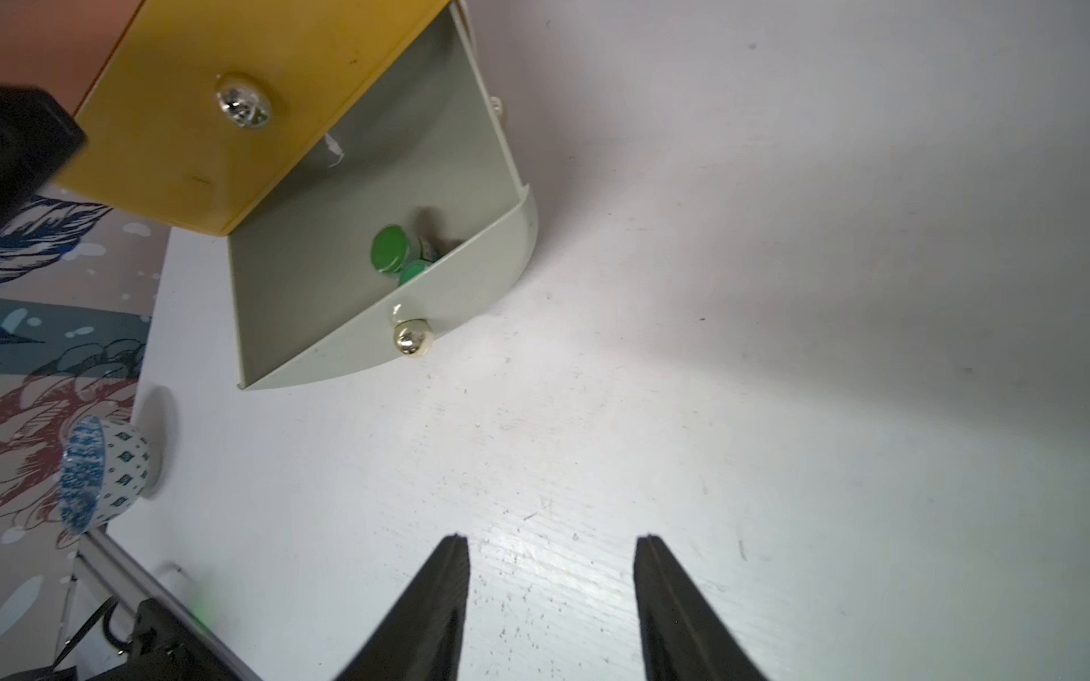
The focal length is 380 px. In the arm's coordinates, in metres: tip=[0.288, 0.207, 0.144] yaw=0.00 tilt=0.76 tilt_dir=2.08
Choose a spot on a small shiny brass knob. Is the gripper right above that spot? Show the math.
Small shiny brass knob: at (240, 97)
Where the gripper would land: (650, 473)
Error right in the image ≈ -0.157 m
Error up in the image ≈ 0.168 m
Image right, in the arm's axes = (cos(yaw), sin(yaw)) = (cos(0.00), sin(0.00)) = (1.000, 0.000)
Image up, in the arm's axes = (-sin(yaw), cos(yaw)) = (0.000, 1.000)
Move = error right × image right + error up × image up = -0.157 × (1.000, 0.000) + 0.168 × (0.000, 1.000) = (-0.157, 0.168) m
Target = tip + move = (0.288, 0.207) + (-0.157, 0.168) = (0.131, 0.375) m
Distance to move = √((-0.157)² + 0.168²) = 0.230 m
Lined up (within 0.02 m)? 0.230 ≥ 0.02, so no
